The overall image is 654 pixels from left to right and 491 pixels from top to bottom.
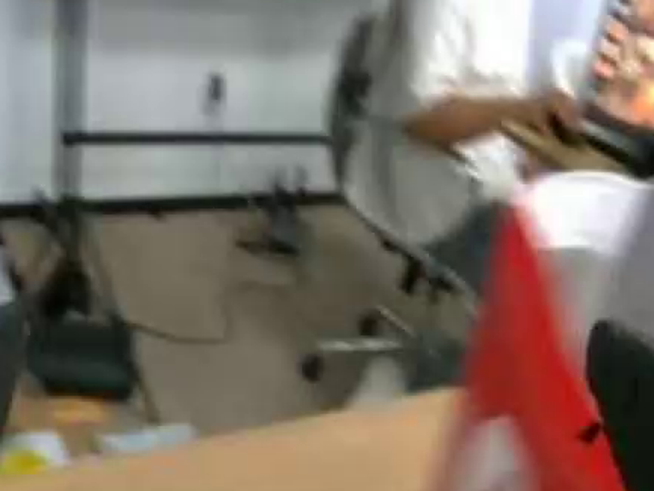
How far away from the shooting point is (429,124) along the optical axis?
1907 millimetres

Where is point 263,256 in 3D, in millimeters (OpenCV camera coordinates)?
(-255, 34, 2909)

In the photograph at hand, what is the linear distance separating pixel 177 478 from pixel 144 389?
1498mm

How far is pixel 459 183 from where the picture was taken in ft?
6.070

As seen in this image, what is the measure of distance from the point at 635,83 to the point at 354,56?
970 millimetres

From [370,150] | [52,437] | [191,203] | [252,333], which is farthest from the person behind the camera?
[191,203]

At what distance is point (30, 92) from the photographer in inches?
99.73

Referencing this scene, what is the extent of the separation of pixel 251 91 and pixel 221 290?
0.760 meters

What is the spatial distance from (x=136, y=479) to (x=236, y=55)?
251.8 centimetres

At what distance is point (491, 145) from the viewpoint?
5.999 feet

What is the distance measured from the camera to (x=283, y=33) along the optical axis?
3.087 metres

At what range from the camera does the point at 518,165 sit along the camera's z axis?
1808mm

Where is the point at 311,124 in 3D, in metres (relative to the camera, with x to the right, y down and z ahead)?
(-0.075, -0.394, 3.322)

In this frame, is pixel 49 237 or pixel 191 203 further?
pixel 191 203

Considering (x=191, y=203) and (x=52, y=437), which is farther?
(x=191, y=203)

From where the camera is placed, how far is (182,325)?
238.3cm

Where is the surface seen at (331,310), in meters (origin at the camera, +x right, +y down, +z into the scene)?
(0.011, 0.180, 2.694)

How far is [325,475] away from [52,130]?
2.253m

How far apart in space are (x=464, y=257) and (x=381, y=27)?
589 mm

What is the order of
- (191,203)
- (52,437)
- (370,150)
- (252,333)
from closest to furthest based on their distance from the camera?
(52,437)
(370,150)
(252,333)
(191,203)

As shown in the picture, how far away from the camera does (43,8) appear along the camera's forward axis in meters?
2.465

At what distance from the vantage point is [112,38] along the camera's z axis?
8.778ft
